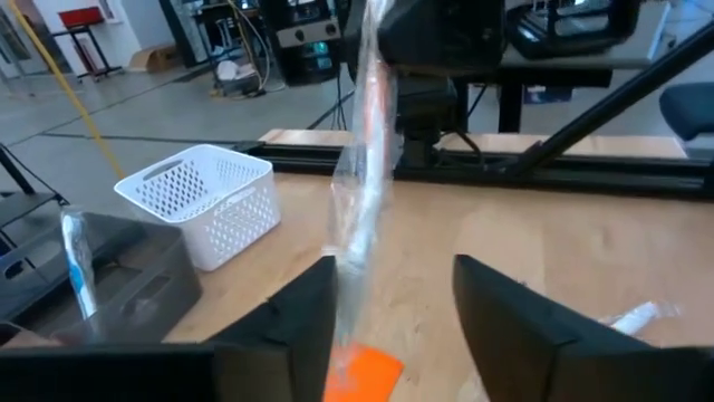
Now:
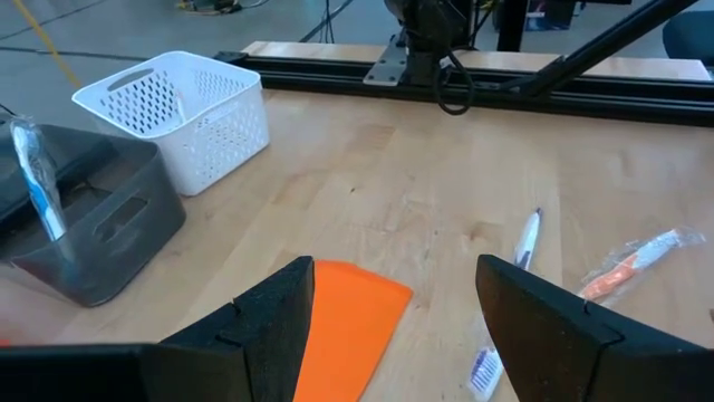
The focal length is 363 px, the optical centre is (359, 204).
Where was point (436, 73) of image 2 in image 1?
[428, 157]
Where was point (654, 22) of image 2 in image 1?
[612, 114]
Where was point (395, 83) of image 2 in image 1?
[394, 166]
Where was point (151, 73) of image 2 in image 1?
[180, 163]
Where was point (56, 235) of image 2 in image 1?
[88, 311]
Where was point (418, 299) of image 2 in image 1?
[409, 372]
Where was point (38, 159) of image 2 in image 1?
[79, 242]
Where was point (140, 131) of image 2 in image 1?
[167, 213]
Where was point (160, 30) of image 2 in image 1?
[192, 115]
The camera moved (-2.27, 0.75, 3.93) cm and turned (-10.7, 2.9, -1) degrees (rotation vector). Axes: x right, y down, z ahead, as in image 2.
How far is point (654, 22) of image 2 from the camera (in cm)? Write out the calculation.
Match in image 1: (612, 114)
Lens distortion: small
With the camera's turn undone = (612, 114) rotated by (10.7, -2.9, 1) degrees = (603, 47)
Parallax in x = 603 - 654 = -51 px
Pixels from centre = 603 - 359 = 244 px
Depth = (focal length * move right - pixels from centre * move ahead) / parallax = (363 * (-2.27) - 244 * 3.93) / (-51) = (-824.01 - 958.92) / (-51) = -1782.93 / (-51) = 35.0 cm
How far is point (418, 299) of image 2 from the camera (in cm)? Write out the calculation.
Match in image 1: (409, 372)
Lens distortion: small
With the camera's turn undone = (409, 372) rotated by (10.7, -2.9, 1) degrees = (386, 295)
Parallax in x = 386 - 418 = -32 px
Pixels from centre = 386 - 359 = 27 px
Depth = (focal length * move right - pixels from centre * move ahead) / parallax = (363 * (-2.27) - 27 * 3.93) / (-32) = (-824.01 - 106.11) / (-32) = -930.12 / (-32) = 29.1 cm
